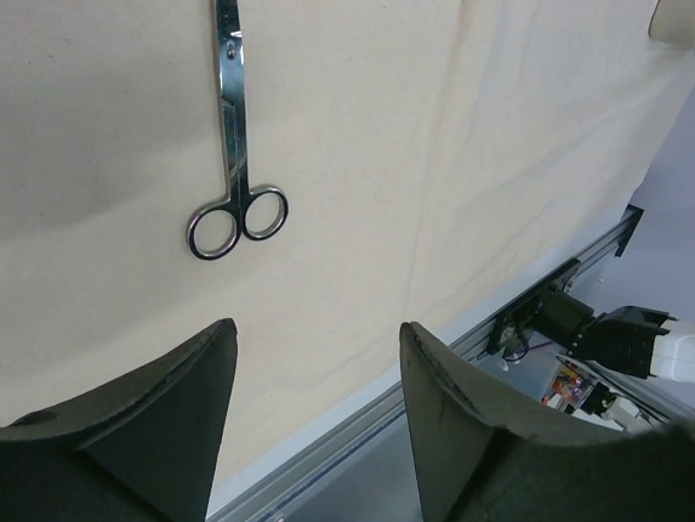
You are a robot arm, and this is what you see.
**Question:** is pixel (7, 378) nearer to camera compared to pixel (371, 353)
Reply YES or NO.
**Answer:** YES

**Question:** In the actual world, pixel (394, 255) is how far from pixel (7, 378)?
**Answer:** The segment joining pixel (394, 255) and pixel (7, 378) has a length of 22.7 centimeters.

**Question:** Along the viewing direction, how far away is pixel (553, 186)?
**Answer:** The distance between the lens and pixel (553, 186) is 46.8 centimeters.

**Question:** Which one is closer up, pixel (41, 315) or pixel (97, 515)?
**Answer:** Pixel (41, 315) and pixel (97, 515) differ in depth, and the closer of them is pixel (97, 515).

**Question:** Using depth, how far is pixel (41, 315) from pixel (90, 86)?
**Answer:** A string stretched from pixel (41, 315) to pixel (90, 86) would measure 8.6 centimeters.

